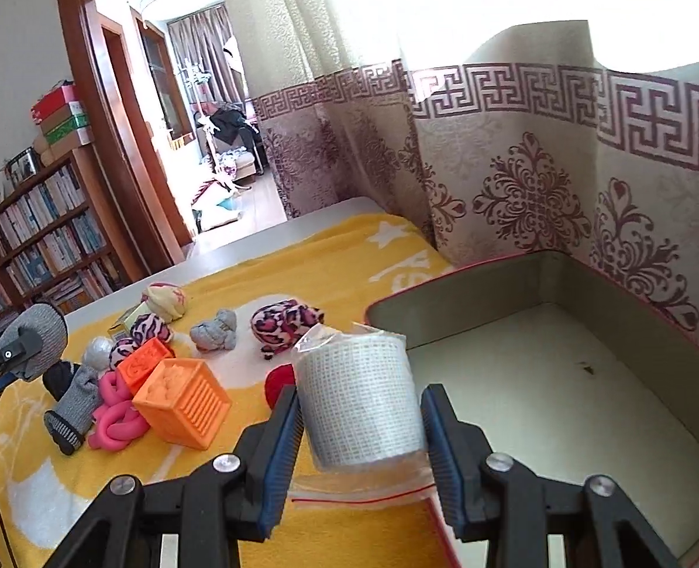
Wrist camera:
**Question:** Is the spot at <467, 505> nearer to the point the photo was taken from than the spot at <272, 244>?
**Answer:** Yep.

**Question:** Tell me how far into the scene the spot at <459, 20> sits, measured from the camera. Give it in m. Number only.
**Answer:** 0.250

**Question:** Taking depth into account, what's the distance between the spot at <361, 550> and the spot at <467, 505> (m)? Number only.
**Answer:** 0.137

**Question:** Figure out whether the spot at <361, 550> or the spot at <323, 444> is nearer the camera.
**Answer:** spot at <323, 444>

